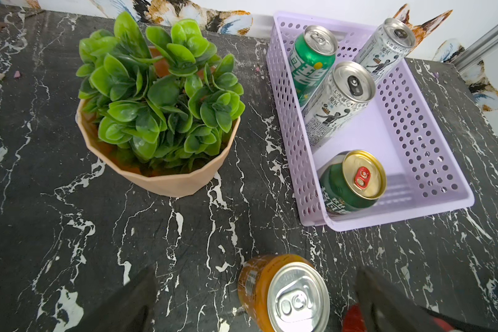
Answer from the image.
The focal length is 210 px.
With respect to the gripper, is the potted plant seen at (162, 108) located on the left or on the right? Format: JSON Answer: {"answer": "left"}
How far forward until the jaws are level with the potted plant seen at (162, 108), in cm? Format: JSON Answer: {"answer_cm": 9.8}
